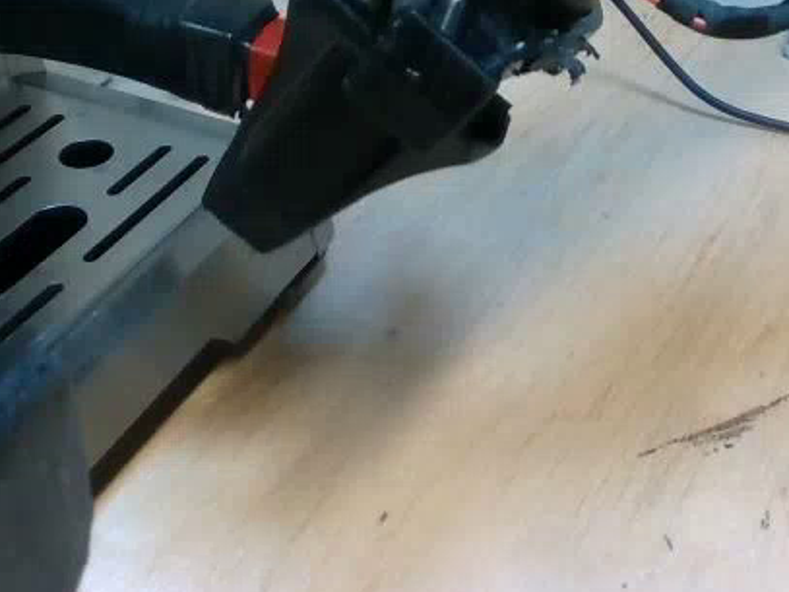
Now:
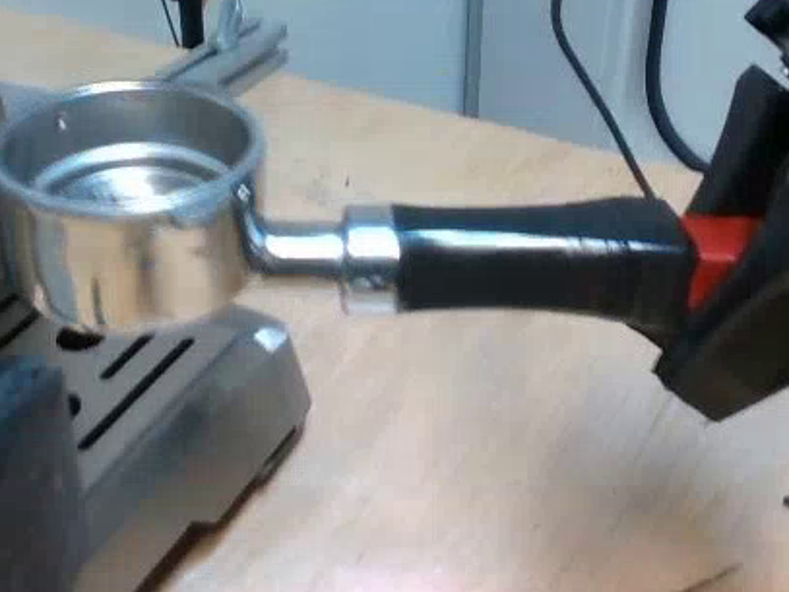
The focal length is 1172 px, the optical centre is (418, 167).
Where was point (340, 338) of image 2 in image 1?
hidden
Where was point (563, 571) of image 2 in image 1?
[604, 399]
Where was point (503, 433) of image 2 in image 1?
[536, 267]
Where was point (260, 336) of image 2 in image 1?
hidden
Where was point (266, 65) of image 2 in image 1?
out of view
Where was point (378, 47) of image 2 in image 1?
out of view
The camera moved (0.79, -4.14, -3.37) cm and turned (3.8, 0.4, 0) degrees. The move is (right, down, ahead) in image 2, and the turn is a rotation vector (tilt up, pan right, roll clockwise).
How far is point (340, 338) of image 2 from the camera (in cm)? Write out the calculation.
In image 1: hidden, so can't triangulate
Depth ~ 54.4 cm
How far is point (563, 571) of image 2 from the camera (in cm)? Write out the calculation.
In image 1: (604, 399)
Lens distortion: small
Corrected for the turn = (604, 399) rotated by (-3.8, -0.4, 0) degrees = (598, 481)
Parallax in y = 481 - 571 = -90 px
Pixels from centre = 481 - 167 = 314 px
Depth = (focal length * move down - pixels from centre * move ahead) / parallax = (1172 * (-4.14) - 314 * (-3.37)) / (-90) = (-4852.08 - (-1058.18)) / (-90) = -3793.9 / (-90) = 42.2 cm
